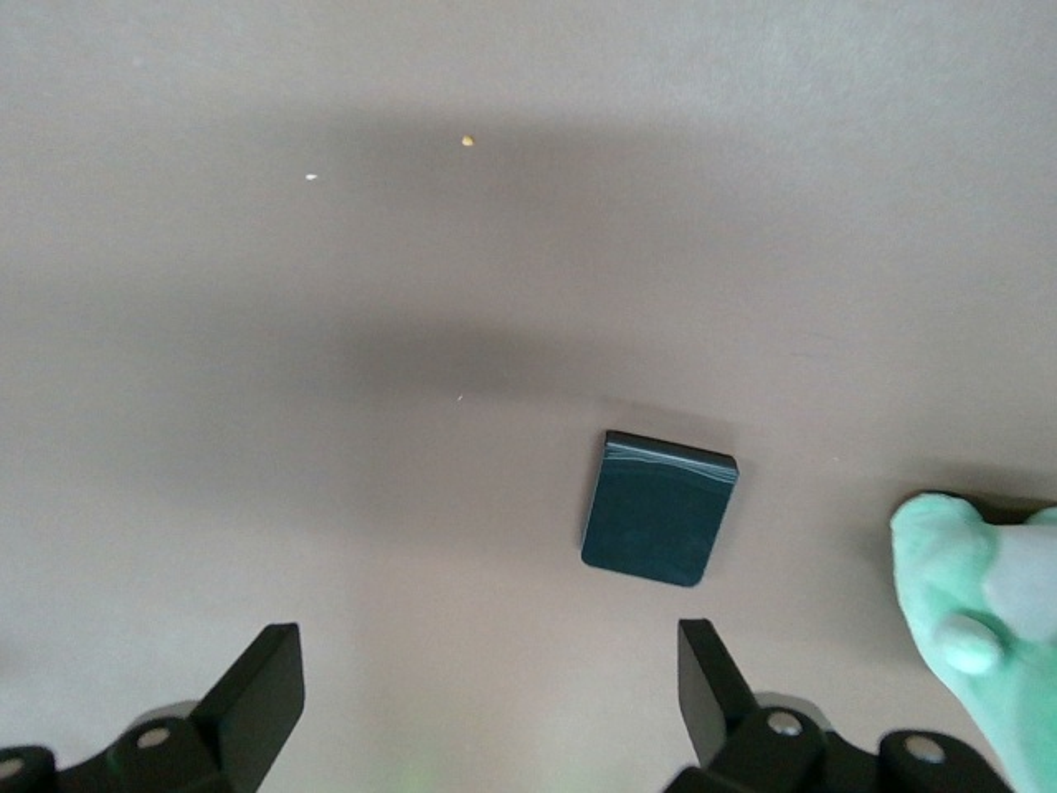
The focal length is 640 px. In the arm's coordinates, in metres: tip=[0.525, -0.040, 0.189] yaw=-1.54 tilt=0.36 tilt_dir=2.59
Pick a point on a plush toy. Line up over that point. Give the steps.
Plush toy: at (975, 579)
Spot straight below the gripper: (581, 366)
Offset right in the image ≈ 0.180 m
Offset up in the image ≈ -0.065 m
Image right, in the arm's axes = (cos(yaw), sin(yaw)) = (cos(-1.54), sin(-1.54)) = (0.031, -1.000)
Image up, in the arm's axes = (-sin(yaw), cos(yaw)) = (1.000, 0.031)
Move = offset right * image right + offset up * image up = 0.180 * (0.031, -1.000) + (-0.065) * (1.000, 0.031) = (-0.059, -0.182) m
Target = tip + move = (0.525, -0.040) + (-0.059, -0.182) = (0.466, -0.222) m
Length of the move = sqrt((-0.059)^2 + (-0.182)^2) = 0.191 m
Lined up before moving (within 0.02 m)? 0.191 >= 0.02, so no
